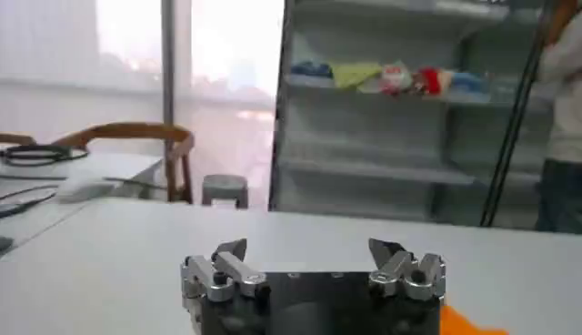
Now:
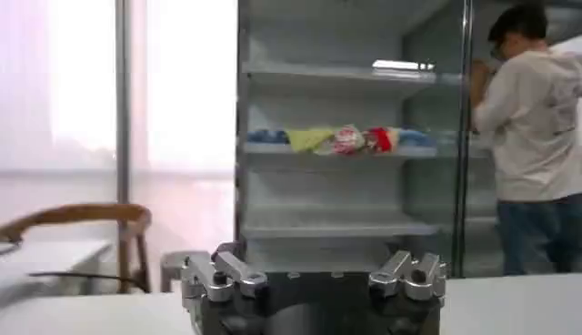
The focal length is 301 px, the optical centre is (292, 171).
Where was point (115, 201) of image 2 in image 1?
[162, 122]
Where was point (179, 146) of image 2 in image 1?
[222, 72]
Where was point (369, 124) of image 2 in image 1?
[421, 62]
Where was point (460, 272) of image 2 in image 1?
[490, 223]
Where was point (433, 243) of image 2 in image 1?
[468, 194]
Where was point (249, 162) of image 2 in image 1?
[290, 94]
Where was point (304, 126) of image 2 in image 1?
[349, 60]
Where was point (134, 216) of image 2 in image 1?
[179, 138]
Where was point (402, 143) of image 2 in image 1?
[453, 87]
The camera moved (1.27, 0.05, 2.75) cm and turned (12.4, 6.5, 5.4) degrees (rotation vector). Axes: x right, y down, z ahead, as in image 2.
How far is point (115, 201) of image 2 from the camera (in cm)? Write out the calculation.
Same point in image 1: (162, 122)
Lens distortion: small
Without the rotation = (162, 122) rotated by (-12.4, -6.5, -5.4) degrees = (119, 201)
Shift in x = 119 - 115 = 4 px, too small to triangulate
Estimated depth: about 176.8 cm
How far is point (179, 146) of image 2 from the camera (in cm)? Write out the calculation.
Same point in image 1: (222, 72)
Lens distortion: small
Without the rotation = (222, 72) rotated by (-12.4, -6.5, -5.4) degrees = (183, 147)
Shift in x = 183 - 179 = 4 px, too small to triangulate
Estimated depth: about 177.7 cm
